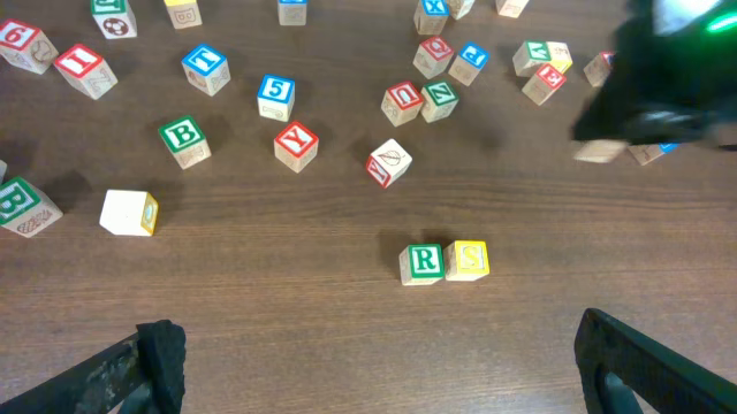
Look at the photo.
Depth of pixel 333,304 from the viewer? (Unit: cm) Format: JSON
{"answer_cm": 32.6}
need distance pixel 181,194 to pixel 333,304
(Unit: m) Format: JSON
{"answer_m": 0.169}
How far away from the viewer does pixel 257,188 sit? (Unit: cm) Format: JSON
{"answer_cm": 35.4}
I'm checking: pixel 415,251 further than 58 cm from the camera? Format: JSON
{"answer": false}
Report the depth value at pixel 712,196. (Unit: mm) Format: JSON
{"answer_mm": 457}
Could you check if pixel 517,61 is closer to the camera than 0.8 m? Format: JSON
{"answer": true}
